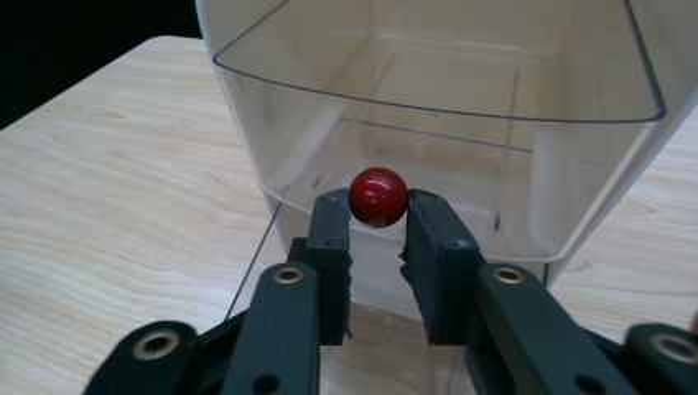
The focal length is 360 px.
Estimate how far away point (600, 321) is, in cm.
20.9
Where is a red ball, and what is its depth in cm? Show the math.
Location: (379, 186)
Edge pixels: (378, 168), (378, 226)
Apparent span = 226 − 168 = 58 px
Physical span ≈ 1.8 cm
Distance = focal length × physical span ÷ apparent span = 360 × 1.8 ÷ 58 = 11.2 cm
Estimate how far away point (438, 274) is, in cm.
7.6
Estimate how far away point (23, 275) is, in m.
0.265
